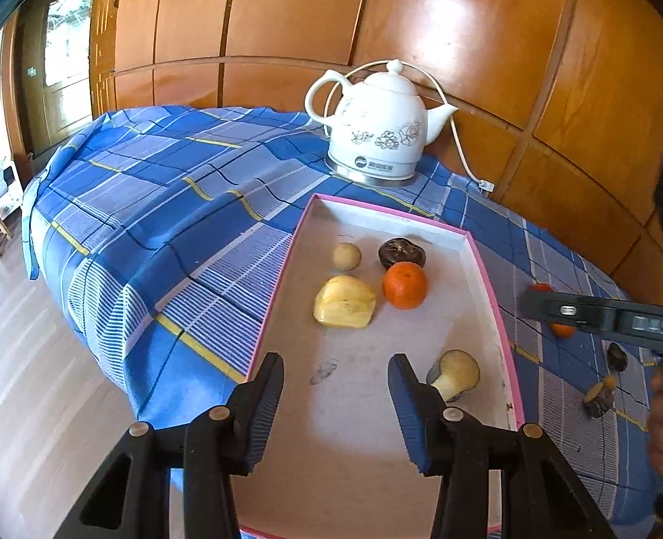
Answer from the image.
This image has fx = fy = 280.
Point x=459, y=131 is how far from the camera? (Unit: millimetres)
467 millimetres.
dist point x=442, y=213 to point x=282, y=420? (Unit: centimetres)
34.0 centimetres.
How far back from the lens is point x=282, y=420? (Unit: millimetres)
153 millimetres.
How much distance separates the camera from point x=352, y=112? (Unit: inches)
14.0 inches.
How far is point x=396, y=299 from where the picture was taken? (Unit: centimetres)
22.0 centimetres.
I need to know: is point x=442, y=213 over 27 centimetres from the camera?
Yes.
